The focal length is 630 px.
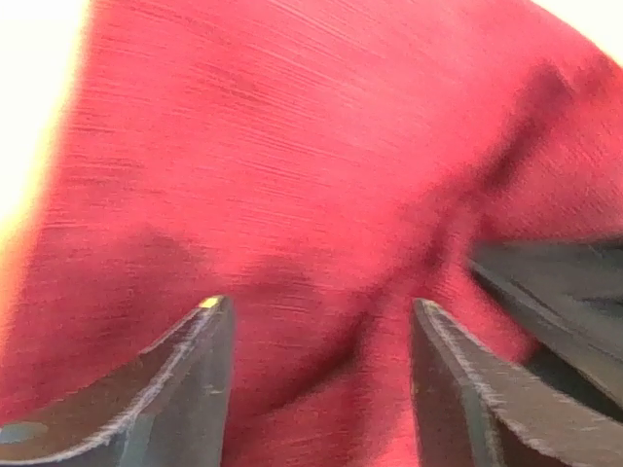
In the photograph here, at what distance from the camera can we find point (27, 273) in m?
0.127

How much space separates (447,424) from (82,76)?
9.2cm

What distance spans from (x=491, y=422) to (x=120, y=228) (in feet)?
0.290

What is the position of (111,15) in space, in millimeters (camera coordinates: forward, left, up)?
(122, 39, 42)

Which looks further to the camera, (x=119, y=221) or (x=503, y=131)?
(x=503, y=131)

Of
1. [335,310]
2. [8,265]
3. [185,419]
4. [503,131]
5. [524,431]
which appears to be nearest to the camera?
[524,431]

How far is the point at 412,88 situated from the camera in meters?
0.172

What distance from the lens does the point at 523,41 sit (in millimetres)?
194

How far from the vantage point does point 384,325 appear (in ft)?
0.603

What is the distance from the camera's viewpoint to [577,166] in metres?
0.205

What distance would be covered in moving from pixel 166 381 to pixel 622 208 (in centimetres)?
16.8

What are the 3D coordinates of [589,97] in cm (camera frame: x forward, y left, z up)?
(21.5, -9.6, 4.7)

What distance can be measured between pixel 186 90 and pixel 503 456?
0.319 ft

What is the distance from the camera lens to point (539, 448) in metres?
0.067

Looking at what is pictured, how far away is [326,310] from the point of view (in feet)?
0.575

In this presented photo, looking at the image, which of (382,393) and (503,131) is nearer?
(382,393)

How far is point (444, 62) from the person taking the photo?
0.578 feet

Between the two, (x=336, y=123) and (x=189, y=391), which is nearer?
(x=189, y=391)

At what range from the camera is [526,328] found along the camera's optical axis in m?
0.174

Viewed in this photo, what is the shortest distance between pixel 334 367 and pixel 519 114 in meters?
0.100

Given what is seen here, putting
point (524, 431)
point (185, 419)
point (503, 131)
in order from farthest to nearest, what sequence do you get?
point (503, 131), point (185, 419), point (524, 431)

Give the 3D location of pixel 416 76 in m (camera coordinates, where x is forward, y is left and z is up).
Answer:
(0.172, -0.029, 0.043)

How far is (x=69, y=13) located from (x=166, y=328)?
7.1cm
